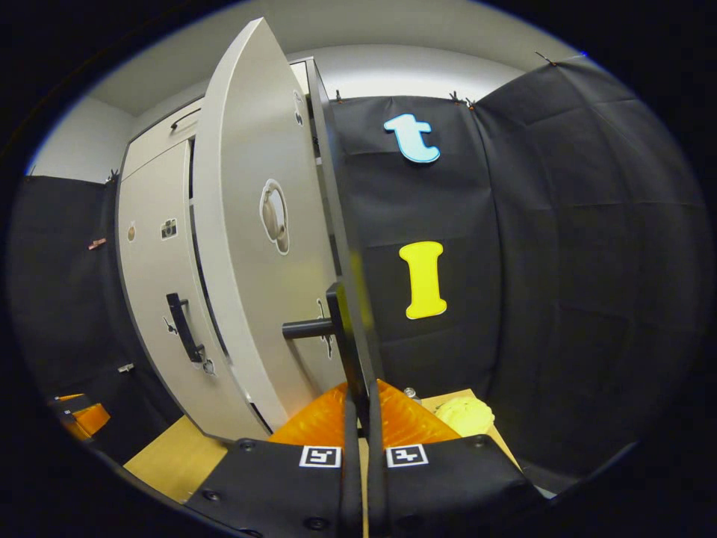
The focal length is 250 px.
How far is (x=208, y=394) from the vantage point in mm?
383

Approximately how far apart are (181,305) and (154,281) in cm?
10.0

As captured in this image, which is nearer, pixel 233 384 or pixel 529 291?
pixel 233 384

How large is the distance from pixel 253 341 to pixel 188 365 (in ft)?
1.531

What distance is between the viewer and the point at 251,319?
0.292 ft

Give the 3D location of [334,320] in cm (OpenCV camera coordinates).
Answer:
(-1.1, 2.7, 10.7)

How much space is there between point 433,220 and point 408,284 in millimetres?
275

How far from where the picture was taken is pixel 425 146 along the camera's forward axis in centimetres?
82.2

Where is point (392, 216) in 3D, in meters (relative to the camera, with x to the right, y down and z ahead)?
(0.117, -0.206, 0.802)

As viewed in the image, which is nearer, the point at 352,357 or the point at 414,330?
the point at 352,357

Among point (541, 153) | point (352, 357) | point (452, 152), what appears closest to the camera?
point (352, 357)

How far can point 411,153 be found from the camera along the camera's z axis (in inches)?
31.99

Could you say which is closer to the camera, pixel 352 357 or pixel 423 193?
pixel 352 357

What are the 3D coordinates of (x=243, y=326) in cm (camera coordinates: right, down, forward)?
(-4.5, 2.5, 8.5)

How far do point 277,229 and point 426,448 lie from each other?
5.72 inches

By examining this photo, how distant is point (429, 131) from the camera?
830 millimetres

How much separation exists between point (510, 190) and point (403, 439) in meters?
0.984

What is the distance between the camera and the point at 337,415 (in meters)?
0.096

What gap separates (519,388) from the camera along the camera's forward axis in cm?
71.6

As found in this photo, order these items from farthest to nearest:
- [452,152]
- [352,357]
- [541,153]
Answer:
1. [452,152]
2. [541,153]
3. [352,357]

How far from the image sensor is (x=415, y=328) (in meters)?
0.832

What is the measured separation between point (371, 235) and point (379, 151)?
37.7 centimetres

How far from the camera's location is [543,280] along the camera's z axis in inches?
25.65
